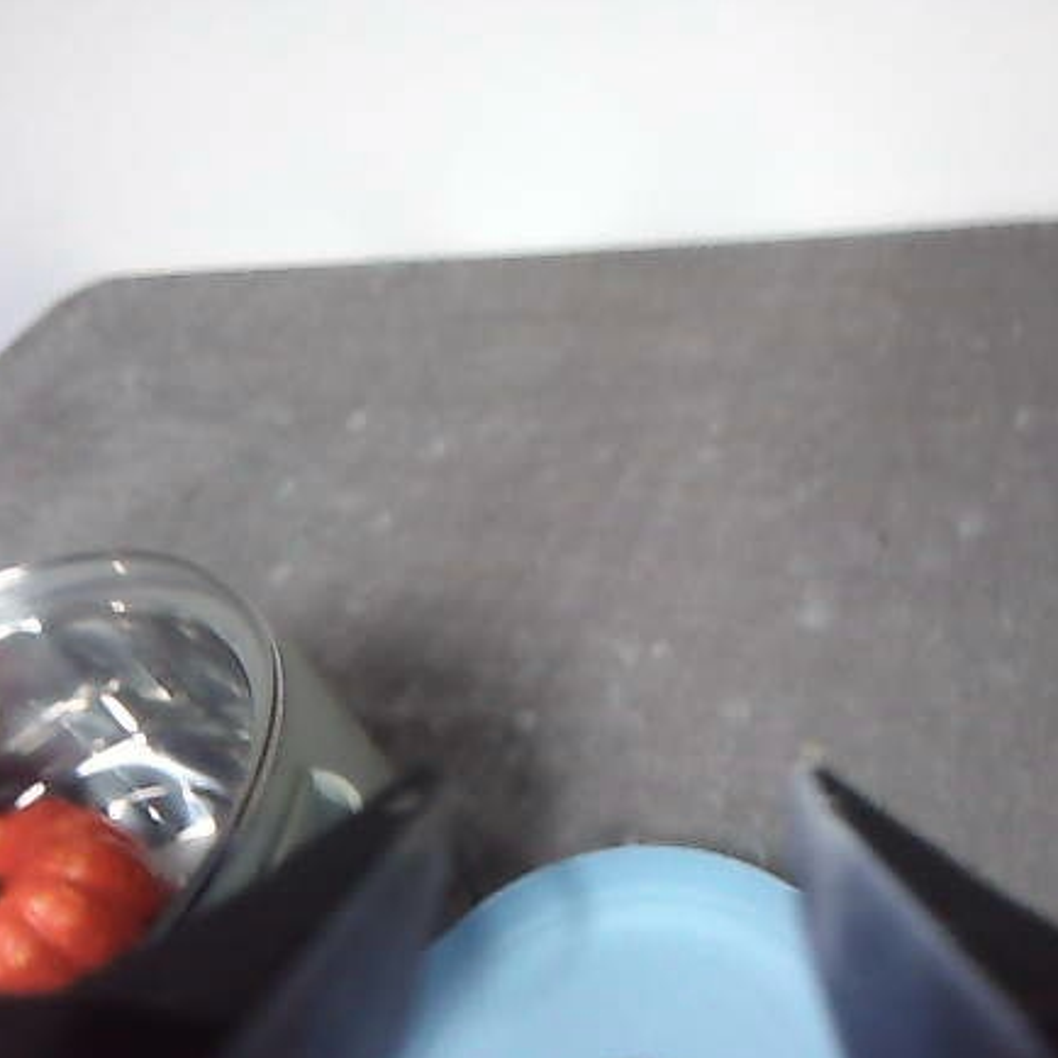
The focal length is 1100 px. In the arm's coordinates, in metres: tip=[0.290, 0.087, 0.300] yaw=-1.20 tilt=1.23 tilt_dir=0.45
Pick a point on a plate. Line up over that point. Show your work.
Plate: at (600, 1022)
Going straight down, the gripper lands: below the picture
Offset right in the picture: about -0.065 m
Offset up in the picture: about 0.114 m
Picture right, in the arm's axes = (cos(yaw), sin(yaw)) = (cos(-1.20), sin(-1.20)) = (0.362, -0.932)
Picture up, in the arm's axes = (-sin(yaw), cos(yaw)) = (0.932, 0.362)
Move = offset right * picture right + offset up * picture up = -0.065 * (0.362, -0.932) + 0.114 * (0.932, 0.362) = (0.083, 0.102) m
Target = tip + move = (0.290, 0.087) + (0.083, 0.102) = (0.373, 0.189) m
Distance to move = sqrt(0.083^2 + 0.102^2) = 0.132 m
Lined up before the move (within 0.02 m)? 0.132 >= 0.02, so no
